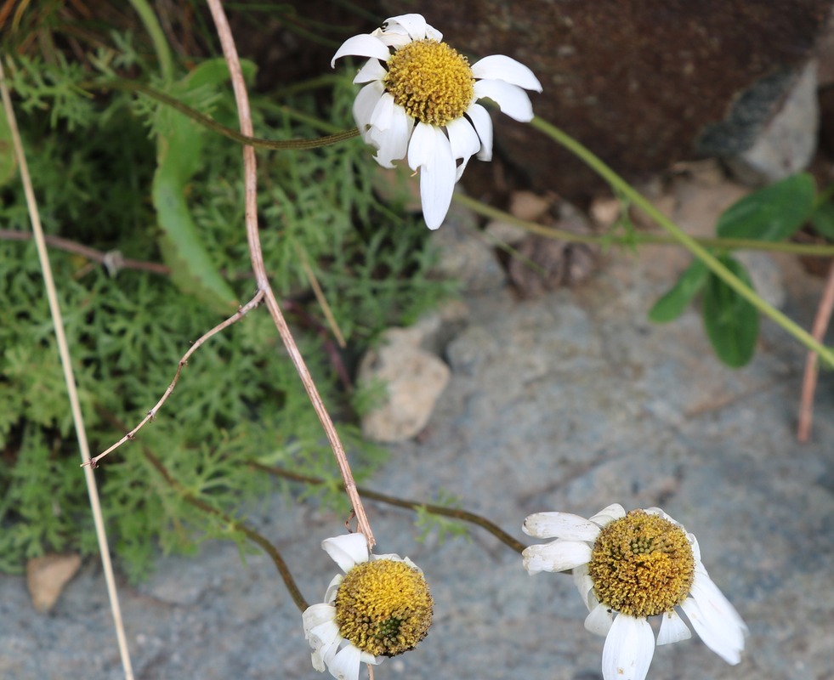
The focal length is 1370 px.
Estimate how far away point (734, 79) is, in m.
0.329
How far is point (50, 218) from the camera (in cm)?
31.2
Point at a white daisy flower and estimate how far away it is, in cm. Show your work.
Position in the image: (431, 103)
Endpoints: (370, 33), (480, 159)
Size in pixels = sqrt((480 - 370)^2 + (159 - 33)^2) = 167 px
True size ≈ 2.8 cm
Depth = focal length * true size / size in pixels = 1370 * 2.8 / 167 = 23.0 cm
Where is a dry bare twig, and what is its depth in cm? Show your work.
Position in the image: (177, 374)
Endpoints: (95, 466), (258, 291)
Size in pixels = sqrt((258 - 95)^2 + (466 - 291)^2) = 239 px
True size ≈ 4.1 cm
Depth = focal length * true size / size in pixels = 1370 * 4.1 / 239 = 23.5 cm
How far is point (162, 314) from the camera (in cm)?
31.1
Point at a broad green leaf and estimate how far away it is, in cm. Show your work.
Position in the image: (176, 189)
Endpoints: (184, 78), (191, 294)
Size in pixels = sqrt((191 - 184)^2 + (294 - 78)^2) = 216 px
True size ≈ 4.6 cm
Depth = focal length * true size / size in pixels = 1370 * 4.6 / 216 = 29.2 cm
